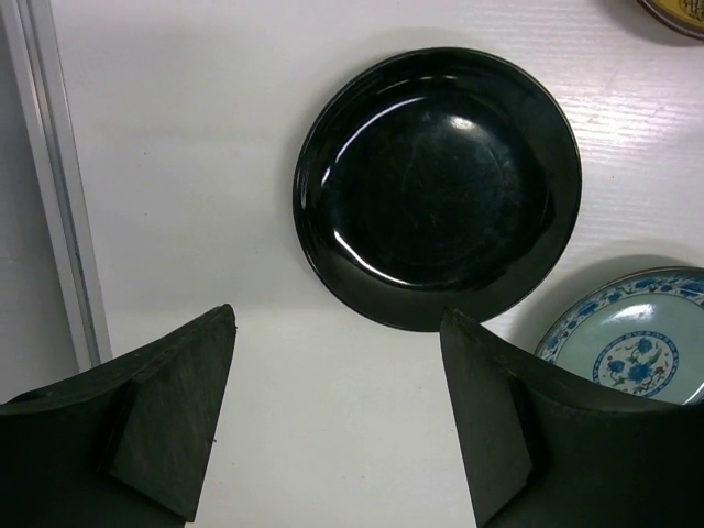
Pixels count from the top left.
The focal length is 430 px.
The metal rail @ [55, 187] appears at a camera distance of 246 mm.
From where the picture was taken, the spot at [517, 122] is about 221 mm away.
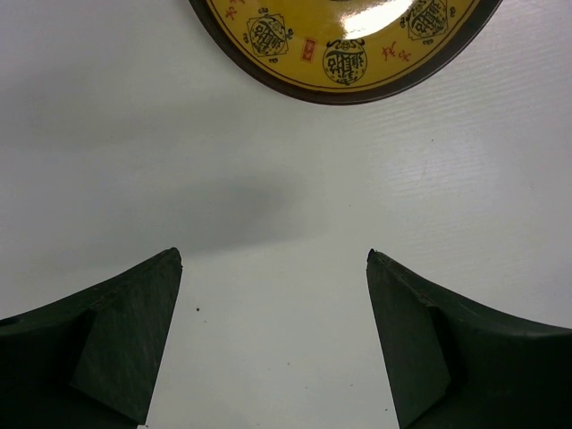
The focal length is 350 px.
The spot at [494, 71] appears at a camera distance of 185 mm.
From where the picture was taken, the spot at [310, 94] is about 177 mm away.
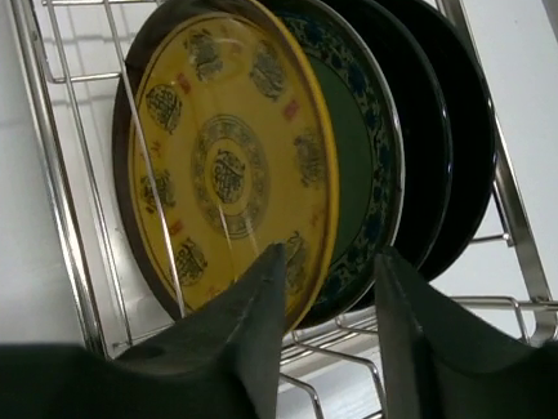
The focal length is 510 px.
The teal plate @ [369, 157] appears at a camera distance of 196 mm.
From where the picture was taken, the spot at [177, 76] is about 239 mm away.
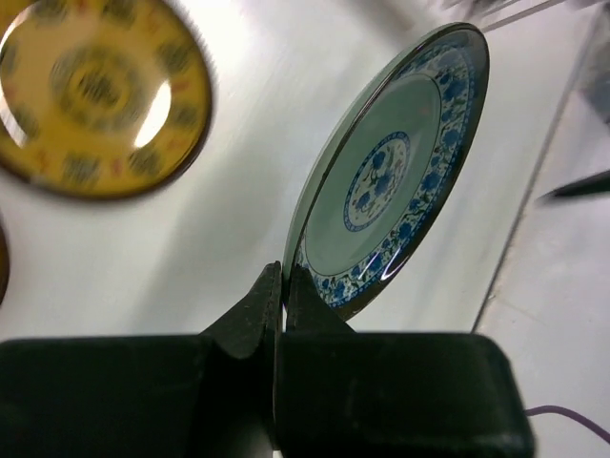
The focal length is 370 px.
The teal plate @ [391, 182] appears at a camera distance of 192 mm.
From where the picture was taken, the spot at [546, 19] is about 438 mm away.
